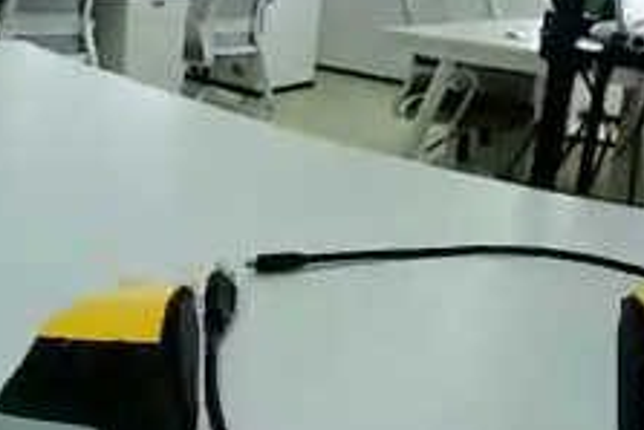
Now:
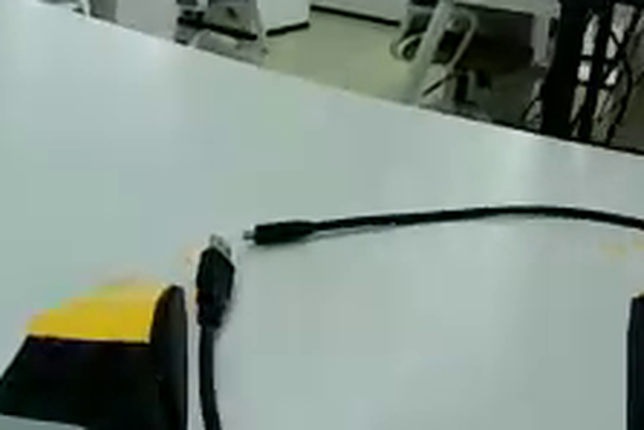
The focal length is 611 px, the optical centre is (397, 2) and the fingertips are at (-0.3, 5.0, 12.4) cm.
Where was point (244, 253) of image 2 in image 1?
[247, 279]
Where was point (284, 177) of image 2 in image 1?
[285, 214]
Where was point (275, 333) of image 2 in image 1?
[280, 357]
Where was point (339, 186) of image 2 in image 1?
[336, 223]
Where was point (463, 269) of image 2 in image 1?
[454, 303]
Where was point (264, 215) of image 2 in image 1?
[265, 247]
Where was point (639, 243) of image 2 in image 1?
[611, 280]
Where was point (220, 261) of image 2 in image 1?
[225, 282]
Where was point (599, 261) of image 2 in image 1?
[576, 295]
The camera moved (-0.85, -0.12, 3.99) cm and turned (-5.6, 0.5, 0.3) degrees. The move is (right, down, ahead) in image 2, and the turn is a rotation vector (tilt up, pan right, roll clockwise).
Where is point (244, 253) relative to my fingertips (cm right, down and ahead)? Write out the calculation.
In image 1: (247, 279)
Lens distortion: too large to triangulate
Depth by eye ≈ 27.4 cm
Right of the camera ≈ -7.5 cm
Down from the camera ≈ 12.3 cm
From the fingertips = (right, down, depth) - fingertips = (-7.5, 12.3, 27.4) - (-0.3, 5.0, 12.4) = (-7.2, 7.3, 15.0) cm
If I closed now, would that point be between the fingertips? no
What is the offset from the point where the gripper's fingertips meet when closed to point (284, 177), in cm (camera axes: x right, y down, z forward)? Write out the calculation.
In image 1: (285, 214)
Lens distortion: too large to triangulate
Depth by eye ≈ 36.6 cm
Right of the camera ≈ -7.1 cm
Down from the camera ≈ 11.0 cm
From the fingertips = (right, down, depth) - fingertips = (-7.1, 11.0, 36.6) - (-0.3, 5.0, 12.4) = (-6.8, 6.0, 24.2) cm
If I closed now, would that point be between the fingertips? no
